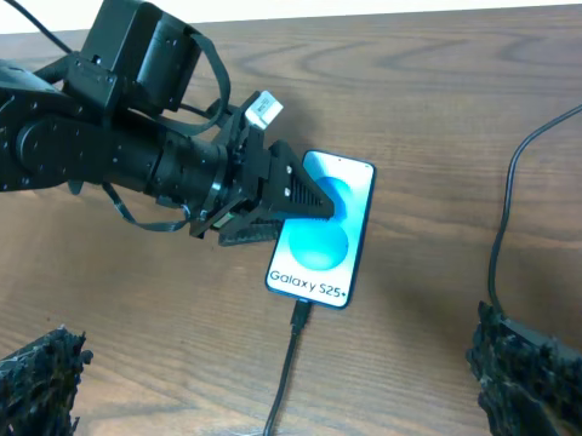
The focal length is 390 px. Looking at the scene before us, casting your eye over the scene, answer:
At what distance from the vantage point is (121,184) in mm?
255

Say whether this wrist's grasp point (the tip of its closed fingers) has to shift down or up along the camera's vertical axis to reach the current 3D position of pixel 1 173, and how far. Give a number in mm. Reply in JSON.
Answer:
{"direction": "up", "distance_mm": 57}

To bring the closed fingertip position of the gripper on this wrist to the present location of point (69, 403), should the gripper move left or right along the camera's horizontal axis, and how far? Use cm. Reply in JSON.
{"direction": "left", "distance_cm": 4.4}

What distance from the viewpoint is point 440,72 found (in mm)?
475

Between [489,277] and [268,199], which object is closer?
[268,199]

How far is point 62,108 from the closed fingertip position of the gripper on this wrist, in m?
0.183

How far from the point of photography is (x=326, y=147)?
44.2 cm

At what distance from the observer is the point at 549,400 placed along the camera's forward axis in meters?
0.074

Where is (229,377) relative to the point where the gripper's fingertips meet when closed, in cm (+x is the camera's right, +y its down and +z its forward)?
(-4.5, 10.0, 23.4)

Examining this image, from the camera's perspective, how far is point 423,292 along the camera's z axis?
13.50 inches

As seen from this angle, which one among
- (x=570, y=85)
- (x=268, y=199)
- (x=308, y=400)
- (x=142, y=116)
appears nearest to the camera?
(x=142, y=116)

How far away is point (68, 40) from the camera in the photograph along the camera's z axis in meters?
0.645

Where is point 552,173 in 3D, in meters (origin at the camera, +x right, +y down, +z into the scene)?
(0.245, -0.042, 0.384)

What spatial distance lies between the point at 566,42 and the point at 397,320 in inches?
15.35

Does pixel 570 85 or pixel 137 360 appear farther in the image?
pixel 570 85

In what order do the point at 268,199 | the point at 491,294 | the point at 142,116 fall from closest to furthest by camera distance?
the point at 142,116, the point at 268,199, the point at 491,294

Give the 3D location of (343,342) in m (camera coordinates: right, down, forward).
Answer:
(0.043, 0.103, 0.331)

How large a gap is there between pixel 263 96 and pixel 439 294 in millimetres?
229

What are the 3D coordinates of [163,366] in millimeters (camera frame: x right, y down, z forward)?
(-113, 131, 341)

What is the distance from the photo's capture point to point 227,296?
36.7 cm

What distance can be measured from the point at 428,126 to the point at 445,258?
0.516ft

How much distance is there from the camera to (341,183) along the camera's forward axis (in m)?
0.402

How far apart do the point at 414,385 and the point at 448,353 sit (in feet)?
0.124

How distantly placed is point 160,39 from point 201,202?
112mm

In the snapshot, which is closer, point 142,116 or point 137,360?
point 142,116

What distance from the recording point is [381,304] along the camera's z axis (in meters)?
0.343

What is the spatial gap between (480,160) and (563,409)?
372mm
